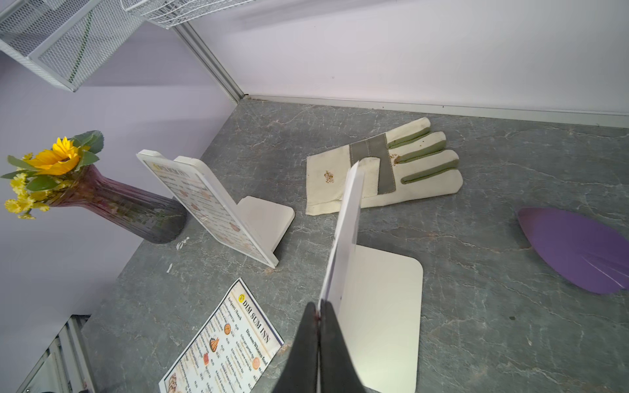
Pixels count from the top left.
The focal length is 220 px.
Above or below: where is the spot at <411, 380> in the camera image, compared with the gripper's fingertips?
Below.
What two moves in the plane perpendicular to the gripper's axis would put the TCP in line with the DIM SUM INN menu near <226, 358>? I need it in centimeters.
14.4 cm left; 28.8 cm down.
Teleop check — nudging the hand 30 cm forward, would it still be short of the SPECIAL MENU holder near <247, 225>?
No.
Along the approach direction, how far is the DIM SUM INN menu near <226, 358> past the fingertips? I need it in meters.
0.138 m.
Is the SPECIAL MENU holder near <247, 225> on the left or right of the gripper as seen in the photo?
Left.
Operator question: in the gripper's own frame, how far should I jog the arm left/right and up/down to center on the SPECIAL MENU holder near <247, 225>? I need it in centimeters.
9.9 cm left; 9.1 cm down.
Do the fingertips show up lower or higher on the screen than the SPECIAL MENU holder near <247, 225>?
Lower.
